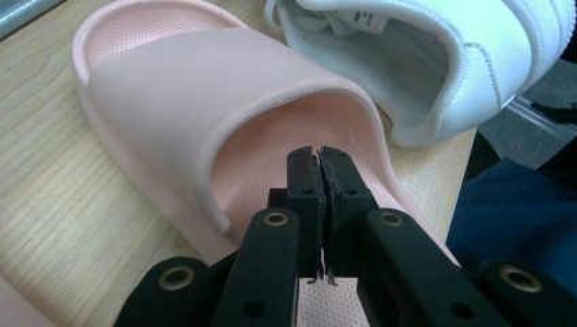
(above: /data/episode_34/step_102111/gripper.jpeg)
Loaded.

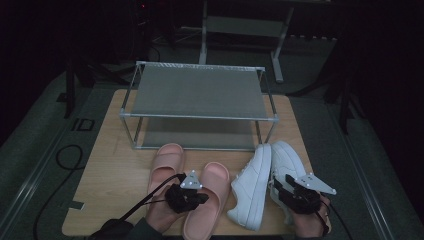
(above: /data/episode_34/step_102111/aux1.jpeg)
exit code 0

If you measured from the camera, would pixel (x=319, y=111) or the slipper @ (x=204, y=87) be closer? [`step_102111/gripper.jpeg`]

the slipper @ (x=204, y=87)

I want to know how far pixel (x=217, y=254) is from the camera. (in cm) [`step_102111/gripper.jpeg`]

11.6 centimeters

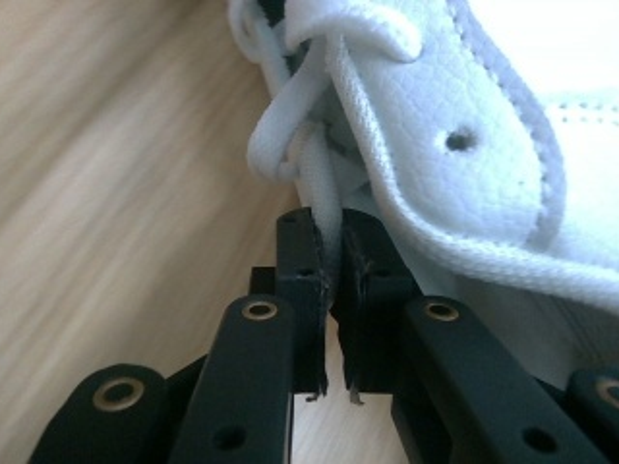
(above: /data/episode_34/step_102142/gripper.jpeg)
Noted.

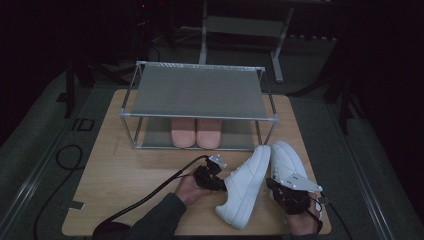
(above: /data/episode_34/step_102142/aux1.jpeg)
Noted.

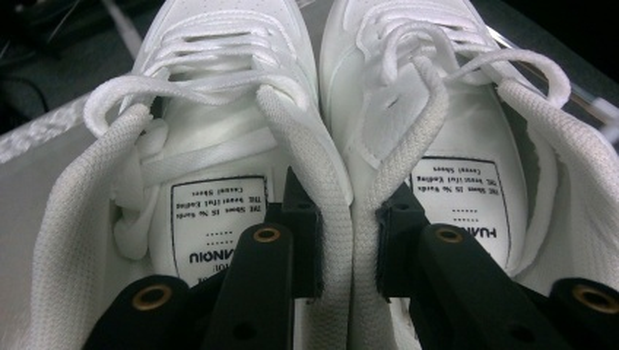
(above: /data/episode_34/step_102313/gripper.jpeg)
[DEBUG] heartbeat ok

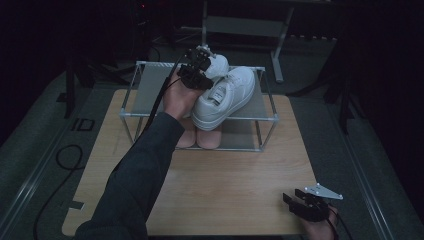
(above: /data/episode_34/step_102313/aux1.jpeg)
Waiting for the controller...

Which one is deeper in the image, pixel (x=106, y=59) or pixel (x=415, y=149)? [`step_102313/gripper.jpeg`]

pixel (x=106, y=59)

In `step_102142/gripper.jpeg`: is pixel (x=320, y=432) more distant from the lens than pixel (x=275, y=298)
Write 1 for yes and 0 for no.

1

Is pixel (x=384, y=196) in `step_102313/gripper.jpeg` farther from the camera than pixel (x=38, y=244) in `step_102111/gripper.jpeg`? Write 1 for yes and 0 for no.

0

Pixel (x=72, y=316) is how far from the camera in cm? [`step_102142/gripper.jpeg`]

9.9 centimeters

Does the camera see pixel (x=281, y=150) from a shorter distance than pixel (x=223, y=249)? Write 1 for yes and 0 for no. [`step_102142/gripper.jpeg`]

1

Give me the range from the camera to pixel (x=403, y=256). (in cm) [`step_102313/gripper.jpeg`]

8.1 centimeters

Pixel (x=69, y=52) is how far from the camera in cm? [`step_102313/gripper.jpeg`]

135.7 centimeters

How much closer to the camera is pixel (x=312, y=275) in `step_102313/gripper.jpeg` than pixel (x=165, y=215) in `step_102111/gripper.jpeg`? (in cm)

6.8 centimeters

